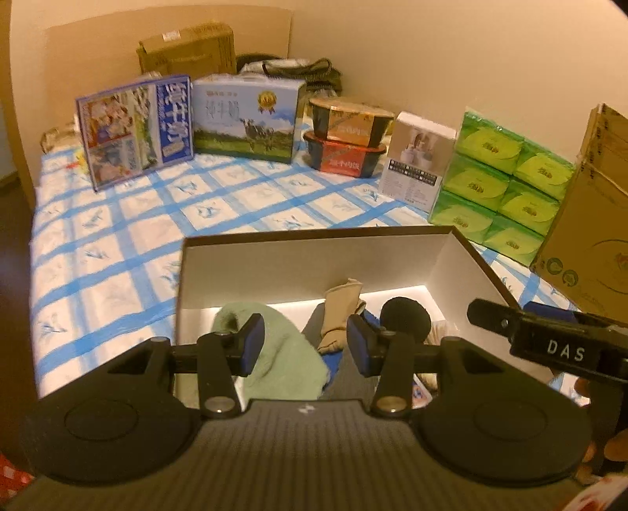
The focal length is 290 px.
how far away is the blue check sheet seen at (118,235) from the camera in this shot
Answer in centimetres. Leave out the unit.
43.9
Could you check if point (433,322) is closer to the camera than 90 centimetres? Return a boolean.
True
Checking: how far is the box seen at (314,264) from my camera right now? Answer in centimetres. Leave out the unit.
34.3
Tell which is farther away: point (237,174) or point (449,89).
point (449,89)
